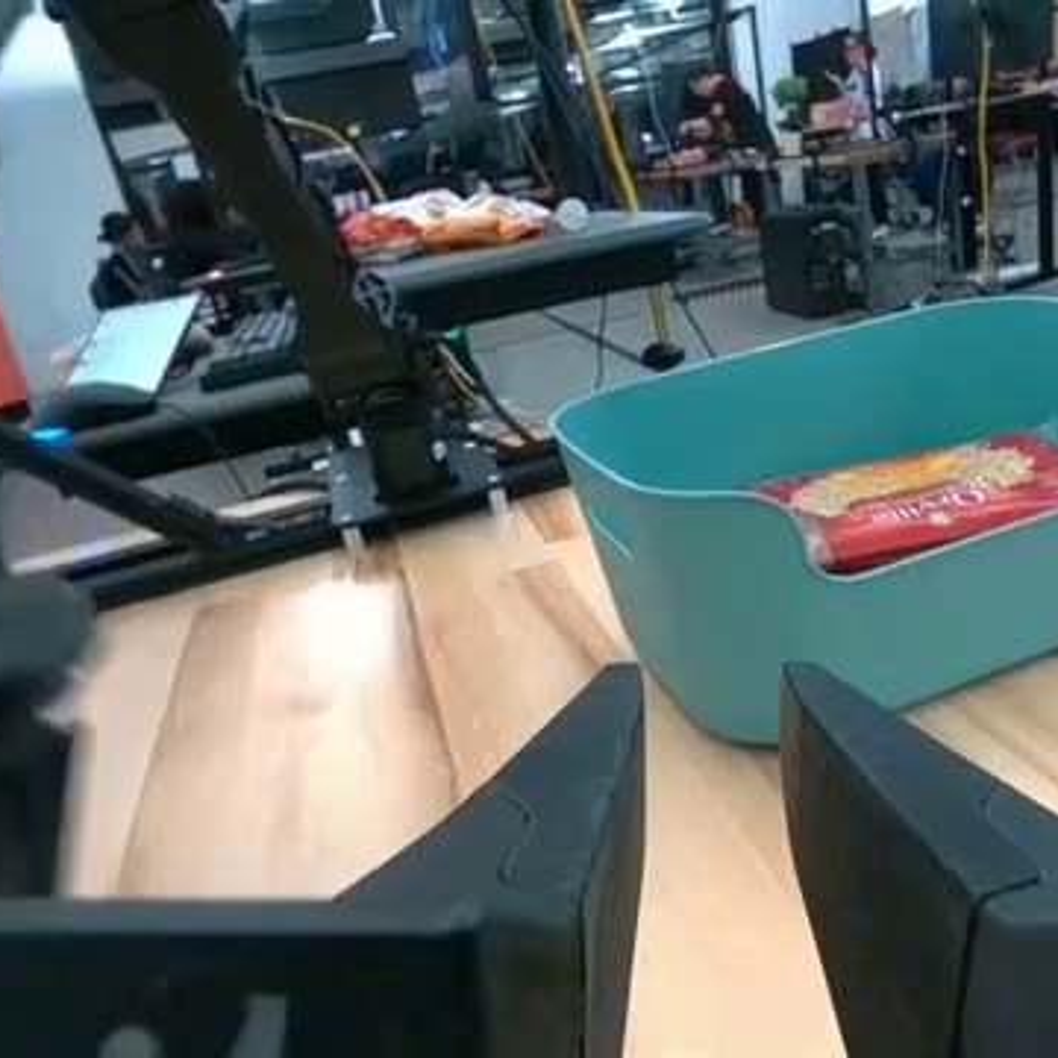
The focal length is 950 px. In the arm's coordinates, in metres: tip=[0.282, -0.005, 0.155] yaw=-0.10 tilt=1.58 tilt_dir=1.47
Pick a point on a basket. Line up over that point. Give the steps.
Basket: pixel (933, 636)
Going straight down, the gripper lands: below the image
Gap right in the image ≈ 0.084 m
Gap up in the image ≈ 0.233 m
Image right, in the arm's axes = (cos(yaw), sin(yaw)) = (cos(-0.10), sin(-0.10)) = (0.995, -0.100)
Image up, in the arm's axes = (-sin(yaw), cos(yaw)) = (0.100, 0.995)
Move = gap right * image right + gap up * image up = 0.084 * (0.995, -0.100) + 0.233 * (0.100, 0.995) = (0.107, 0.223) m
New position = tip + move = (0.282, -0.005) + (0.107, 0.223) = (0.389, 0.218) m
Length of the move = sqrt(0.107^2 + 0.223^2) = 0.247 m
Lined up before moving (within 0.02 m)? 0.247 >= 0.02, so no
